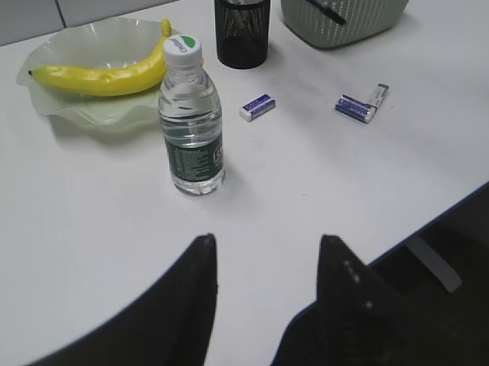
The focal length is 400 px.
> Measuring the gap starting at the gripper and ending at the white cap @ 182,49, which direction would the ruler point, from the camera's view, right or left?
left
> Suppose a haze effect is added that grows stronger toward the bottom of the picture; which of the white cap @ 182,49 or the bottle @ 189,108 looks hazier?
the bottle
